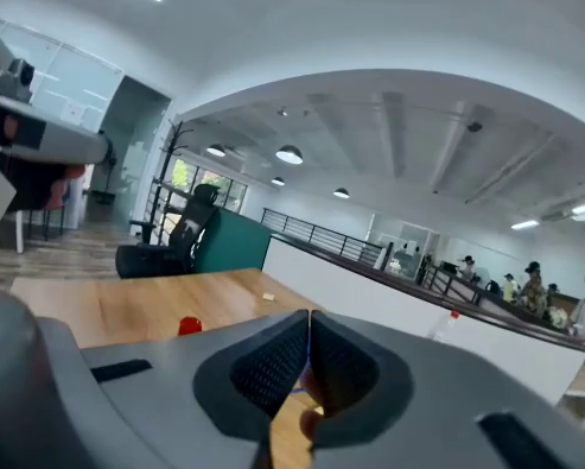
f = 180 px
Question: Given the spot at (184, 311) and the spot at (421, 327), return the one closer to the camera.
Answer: the spot at (184, 311)

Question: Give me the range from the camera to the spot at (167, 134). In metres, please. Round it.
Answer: around 2.42 metres

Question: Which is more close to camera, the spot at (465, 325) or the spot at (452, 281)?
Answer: the spot at (465, 325)

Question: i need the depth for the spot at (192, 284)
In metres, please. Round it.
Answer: around 0.63 metres

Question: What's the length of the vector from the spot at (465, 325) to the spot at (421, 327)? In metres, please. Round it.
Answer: around 0.17 metres

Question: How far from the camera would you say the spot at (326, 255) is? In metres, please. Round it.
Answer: around 0.81 metres

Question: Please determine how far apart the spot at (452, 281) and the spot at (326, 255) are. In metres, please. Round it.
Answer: around 3.36 metres

